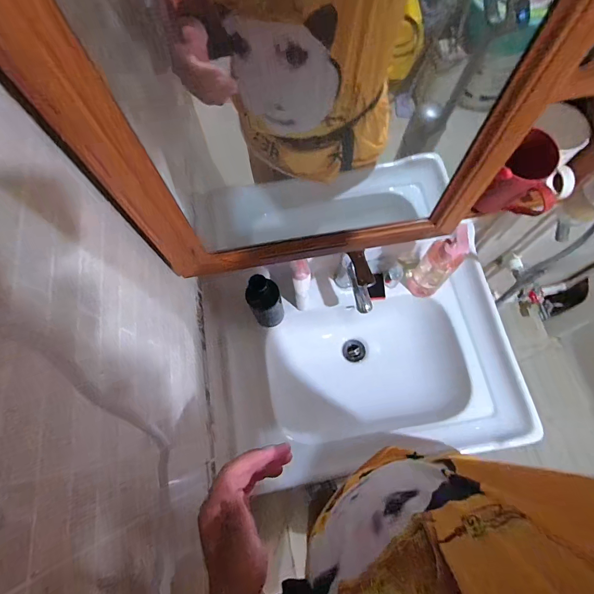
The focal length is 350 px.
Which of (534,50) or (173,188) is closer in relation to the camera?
(534,50)

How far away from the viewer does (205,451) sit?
1.798 ft

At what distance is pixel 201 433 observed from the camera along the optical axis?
55.5 centimetres

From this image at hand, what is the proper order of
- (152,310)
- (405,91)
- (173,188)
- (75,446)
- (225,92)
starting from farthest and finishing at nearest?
(405,91), (173,188), (225,92), (152,310), (75,446)

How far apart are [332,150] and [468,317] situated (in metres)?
0.488

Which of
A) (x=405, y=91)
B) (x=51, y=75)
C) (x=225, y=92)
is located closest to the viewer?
(x=51, y=75)

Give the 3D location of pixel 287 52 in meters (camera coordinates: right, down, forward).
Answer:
(-0.017, -0.419, 0.606)

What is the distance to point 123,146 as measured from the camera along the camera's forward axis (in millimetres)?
295

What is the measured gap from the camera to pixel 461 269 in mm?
801

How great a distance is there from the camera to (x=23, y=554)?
0.203 m

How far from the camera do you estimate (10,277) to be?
0.229 meters

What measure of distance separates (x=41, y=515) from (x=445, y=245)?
656mm

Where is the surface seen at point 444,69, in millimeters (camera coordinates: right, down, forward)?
(752, -1161, 1794)

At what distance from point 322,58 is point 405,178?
0.394 m

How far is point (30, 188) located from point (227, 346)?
1.760ft

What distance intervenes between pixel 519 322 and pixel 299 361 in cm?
127.6

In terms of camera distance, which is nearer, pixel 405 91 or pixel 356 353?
pixel 356 353

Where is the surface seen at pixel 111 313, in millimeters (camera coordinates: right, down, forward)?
(-181, 16, 344)

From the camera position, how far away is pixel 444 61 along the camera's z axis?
1754mm

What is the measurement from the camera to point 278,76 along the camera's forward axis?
2.114 feet

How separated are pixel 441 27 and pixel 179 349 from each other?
77.56 inches

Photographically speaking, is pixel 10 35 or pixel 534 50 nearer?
pixel 10 35

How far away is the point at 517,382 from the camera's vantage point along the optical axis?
2.320 feet
